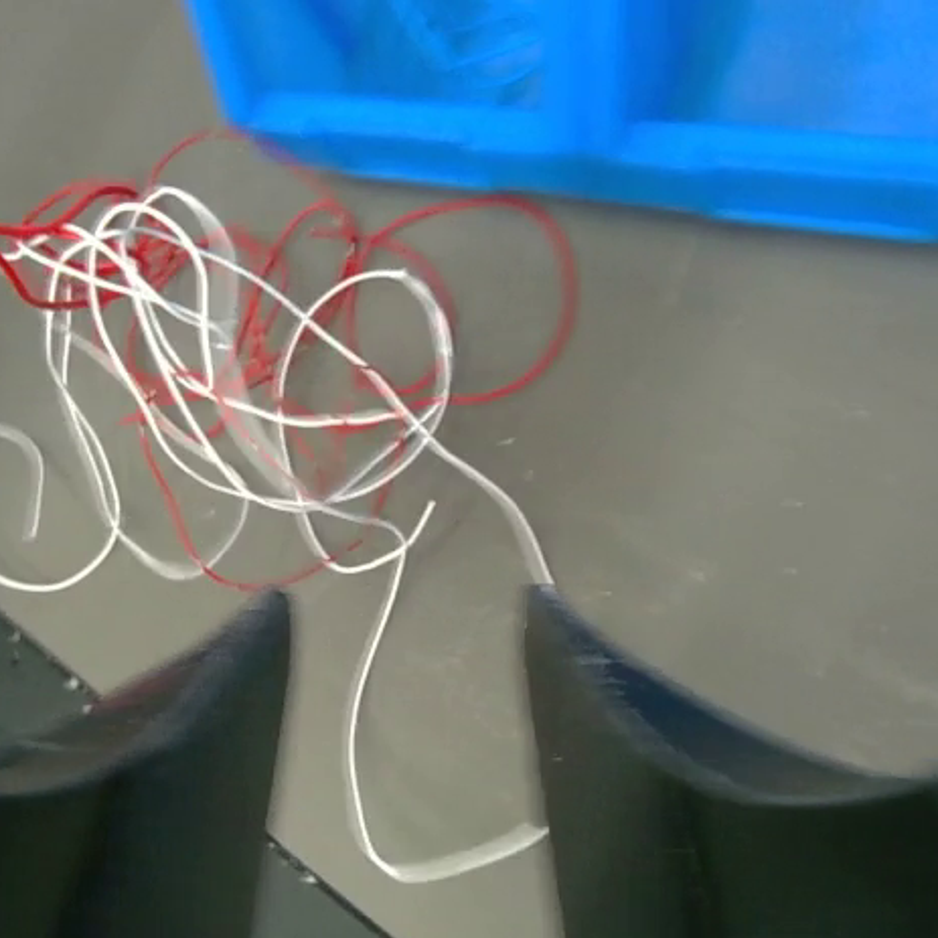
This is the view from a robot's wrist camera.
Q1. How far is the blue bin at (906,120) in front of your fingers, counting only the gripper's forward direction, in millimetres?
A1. 201

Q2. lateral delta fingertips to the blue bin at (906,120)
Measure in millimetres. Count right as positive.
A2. 175

